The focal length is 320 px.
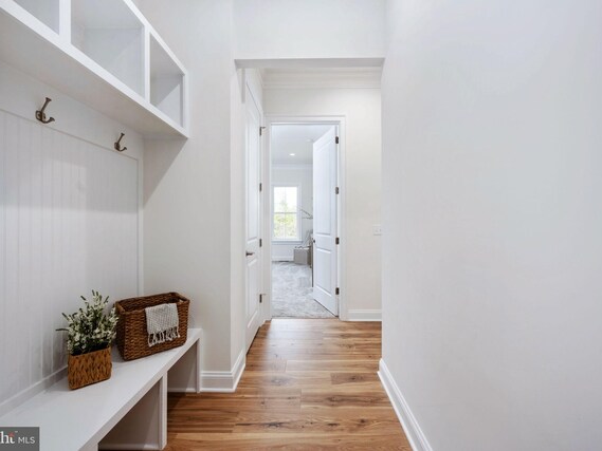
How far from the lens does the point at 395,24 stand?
1.88 m

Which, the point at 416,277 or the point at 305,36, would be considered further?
the point at 305,36

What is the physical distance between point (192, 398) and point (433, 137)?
2.02m

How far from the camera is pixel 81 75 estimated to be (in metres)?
1.17

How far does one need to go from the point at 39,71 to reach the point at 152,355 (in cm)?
136

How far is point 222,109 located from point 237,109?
0.67 ft

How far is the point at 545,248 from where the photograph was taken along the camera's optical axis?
2.28 feet

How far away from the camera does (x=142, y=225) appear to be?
6.67ft

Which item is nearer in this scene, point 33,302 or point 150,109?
point 33,302

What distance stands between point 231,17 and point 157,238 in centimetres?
150

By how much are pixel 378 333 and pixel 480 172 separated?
2.49 meters

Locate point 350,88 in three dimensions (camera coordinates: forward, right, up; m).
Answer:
(3.50, 0.55, 1.52)

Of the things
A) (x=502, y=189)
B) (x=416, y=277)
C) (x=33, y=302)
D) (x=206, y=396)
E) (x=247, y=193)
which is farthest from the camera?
(x=247, y=193)

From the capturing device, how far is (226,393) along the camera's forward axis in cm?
203

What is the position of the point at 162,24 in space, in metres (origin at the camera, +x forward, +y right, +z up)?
(2.04, -0.89, 1.29)

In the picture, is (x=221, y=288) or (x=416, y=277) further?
(x=221, y=288)

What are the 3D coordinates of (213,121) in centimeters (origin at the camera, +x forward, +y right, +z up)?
(205, -57, 67)

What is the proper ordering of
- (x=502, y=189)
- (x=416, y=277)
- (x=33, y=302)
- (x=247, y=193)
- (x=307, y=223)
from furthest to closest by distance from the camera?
(x=307, y=223) → (x=247, y=193) → (x=416, y=277) → (x=33, y=302) → (x=502, y=189)

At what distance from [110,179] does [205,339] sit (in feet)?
3.70

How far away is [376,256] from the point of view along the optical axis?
352 centimetres

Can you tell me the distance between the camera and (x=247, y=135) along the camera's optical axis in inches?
104

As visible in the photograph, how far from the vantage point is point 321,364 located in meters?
2.42

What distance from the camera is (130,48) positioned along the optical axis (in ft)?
4.93
